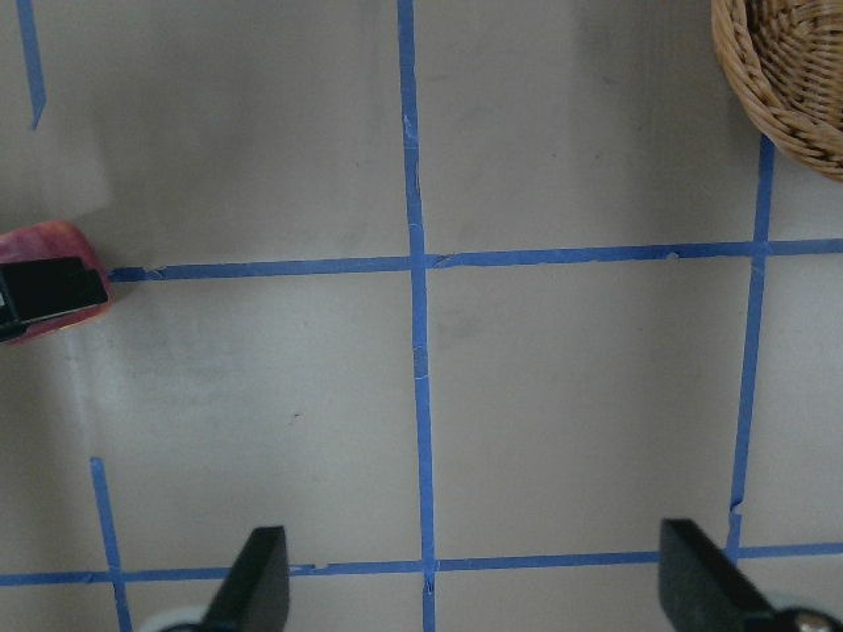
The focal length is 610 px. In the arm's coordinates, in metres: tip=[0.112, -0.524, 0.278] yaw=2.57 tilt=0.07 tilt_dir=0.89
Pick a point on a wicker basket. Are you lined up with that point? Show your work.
Wicker basket: at (780, 46)
Spot straight below the gripper: (445, 334)
Offset right in the picture ≈ 0.213 m
Offset up in the picture ≈ 0.186 m
Picture right, in the arm's axes = (cos(yaw), sin(yaw)) = (cos(2.57), sin(2.57)) = (-0.841, 0.541)
Picture up, in the arm's axes = (-sin(yaw), cos(yaw)) = (-0.541, -0.841)
Move = offset right * picture right + offset up * picture up = 0.213 * (-0.841, 0.541) + 0.186 * (-0.541, -0.841) = (-0.280, -0.041) m
Target = tip + move = (0.112, -0.524) + (-0.280, -0.041) = (-0.168, -0.565) m
Length of the move = sqrt((-0.280)^2 + (-0.041)^2) = 0.283 m
Lined up (within 0.02 m)? 0.283 >= 0.02, so no
